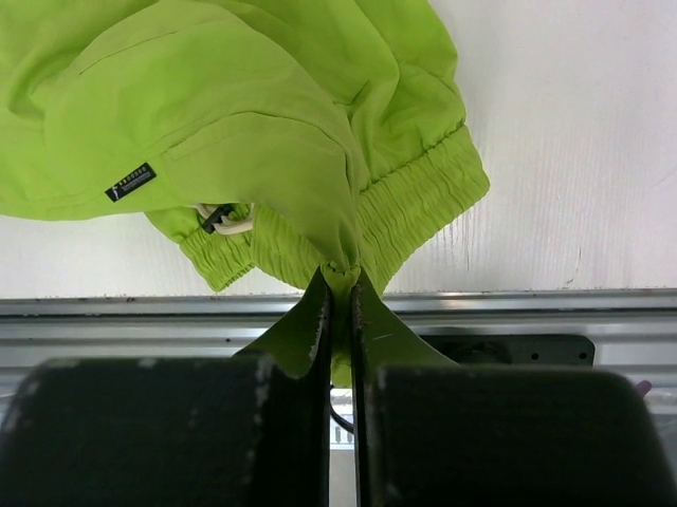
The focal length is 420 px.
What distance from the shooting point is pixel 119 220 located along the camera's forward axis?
1.117ft

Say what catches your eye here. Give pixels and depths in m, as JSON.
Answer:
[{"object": "lime green shorts", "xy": [244, 86], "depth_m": 0.203}]

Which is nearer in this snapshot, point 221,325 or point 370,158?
point 370,158

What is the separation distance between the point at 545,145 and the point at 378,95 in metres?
0.143

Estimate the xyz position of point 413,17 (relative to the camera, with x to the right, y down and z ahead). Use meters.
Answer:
(0.044, -0.151, 0.260)

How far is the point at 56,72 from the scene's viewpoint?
0.272 m

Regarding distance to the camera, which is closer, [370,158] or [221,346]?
[370,158]

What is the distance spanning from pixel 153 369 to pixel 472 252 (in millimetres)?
322

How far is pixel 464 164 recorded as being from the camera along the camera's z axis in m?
0.274

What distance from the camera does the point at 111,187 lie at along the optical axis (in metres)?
0.272

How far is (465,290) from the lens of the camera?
13.50 inches

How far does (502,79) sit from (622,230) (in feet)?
0.503

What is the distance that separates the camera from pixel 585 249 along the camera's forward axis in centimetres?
33.0

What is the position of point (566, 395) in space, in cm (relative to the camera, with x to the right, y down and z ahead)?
(1.8, 1.1, 3.2)

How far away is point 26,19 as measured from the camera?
0.872 feet

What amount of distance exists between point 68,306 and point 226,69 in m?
0.279

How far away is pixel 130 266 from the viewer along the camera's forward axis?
35.0cm
